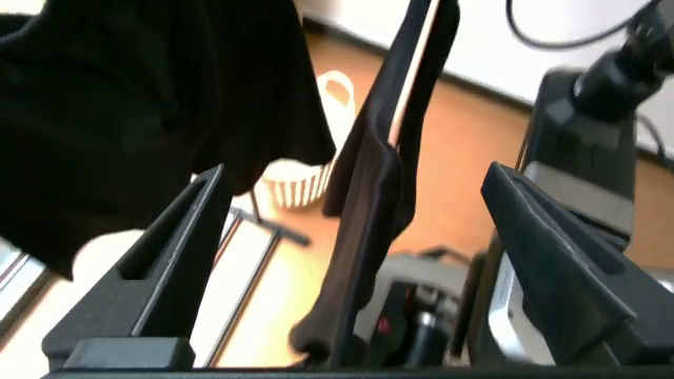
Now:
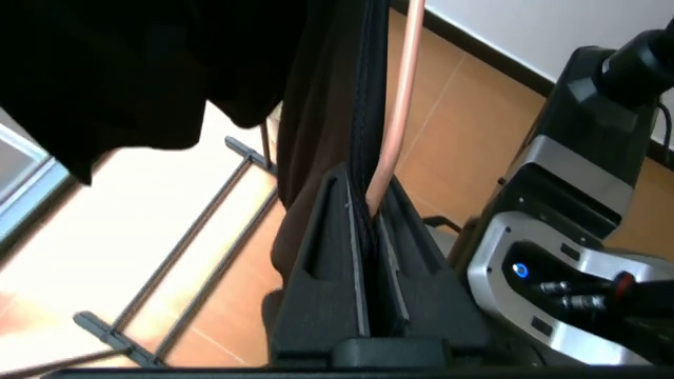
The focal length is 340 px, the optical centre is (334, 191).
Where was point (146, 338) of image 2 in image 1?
out of view
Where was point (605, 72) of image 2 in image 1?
[578, 92]
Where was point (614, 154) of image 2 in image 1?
[606, 169]
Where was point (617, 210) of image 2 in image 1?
[626, 227]
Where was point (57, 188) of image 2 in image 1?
[40, 279]
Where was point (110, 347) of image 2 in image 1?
out of view
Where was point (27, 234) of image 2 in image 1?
[9, 334]
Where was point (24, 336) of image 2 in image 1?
out of view
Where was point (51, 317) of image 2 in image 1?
out of view
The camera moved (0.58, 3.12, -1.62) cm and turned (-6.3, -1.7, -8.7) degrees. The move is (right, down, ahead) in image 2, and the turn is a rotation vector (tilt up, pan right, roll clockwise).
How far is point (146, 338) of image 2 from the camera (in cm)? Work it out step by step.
Same point in image 1: out of view, so can't triangulate
Depth ≈ 112.3 cm
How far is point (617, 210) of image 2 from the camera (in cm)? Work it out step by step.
Same point in image 1: (626, 227)
Lens distortion: small
Without the rotation = (626, 227) rotated by (6.3, 1.7, 8.7) degrees = (634, 235)
Parallax in y = 235 - 210 = 25 px
Pixels from centre = 235 - 191 = 44 px
Depth = (focal length * move down - pixels from centre * move ahead) / parallax = (340 * 3.12 - 44 * (-1.62)) / 25 = (1060.8 - (-71.28)) / 25 = 1132.08 / 25 = 45.3 cm
